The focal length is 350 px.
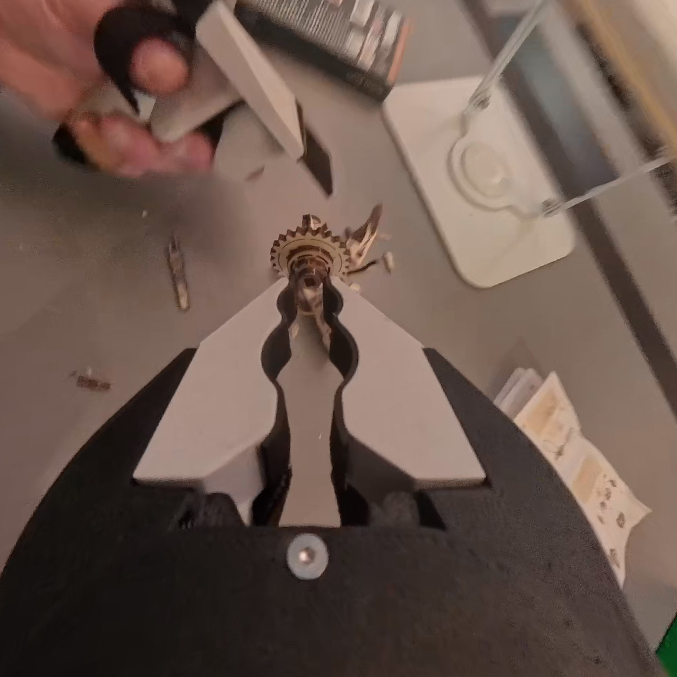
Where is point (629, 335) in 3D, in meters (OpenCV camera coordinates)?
(0.314, -0.007, 0.412)

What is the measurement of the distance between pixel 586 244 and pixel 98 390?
1.635 ft

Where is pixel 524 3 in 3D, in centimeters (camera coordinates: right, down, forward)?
(24.9, -45.5, 46.2)

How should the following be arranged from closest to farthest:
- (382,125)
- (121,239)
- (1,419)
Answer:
(1,419) → (121,239) → (382,125)

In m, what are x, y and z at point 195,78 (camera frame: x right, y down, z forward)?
(-0.063, -0.114, 0.141)

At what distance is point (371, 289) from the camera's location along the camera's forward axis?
30.5cm

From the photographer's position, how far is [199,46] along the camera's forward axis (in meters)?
0.138

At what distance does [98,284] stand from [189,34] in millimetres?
165

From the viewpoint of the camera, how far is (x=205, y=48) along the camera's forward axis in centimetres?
13.7

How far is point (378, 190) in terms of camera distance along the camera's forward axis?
0.325 meters

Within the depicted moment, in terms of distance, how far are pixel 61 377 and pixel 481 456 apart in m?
0.248

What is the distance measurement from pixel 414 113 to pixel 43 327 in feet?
1.242

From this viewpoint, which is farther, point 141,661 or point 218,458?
point 218,458

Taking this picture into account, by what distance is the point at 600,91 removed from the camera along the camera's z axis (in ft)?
1.587

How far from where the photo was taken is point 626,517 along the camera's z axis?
14.06 inches

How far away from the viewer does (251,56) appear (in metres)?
0.129

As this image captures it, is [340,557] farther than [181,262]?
No

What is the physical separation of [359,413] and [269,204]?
9.83 inches

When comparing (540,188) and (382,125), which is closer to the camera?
(382,125)

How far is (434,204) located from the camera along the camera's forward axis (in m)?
0.342

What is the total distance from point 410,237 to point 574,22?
5.469 ft

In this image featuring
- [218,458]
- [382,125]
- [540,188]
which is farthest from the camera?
[540,188]

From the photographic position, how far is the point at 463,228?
0.350 meters
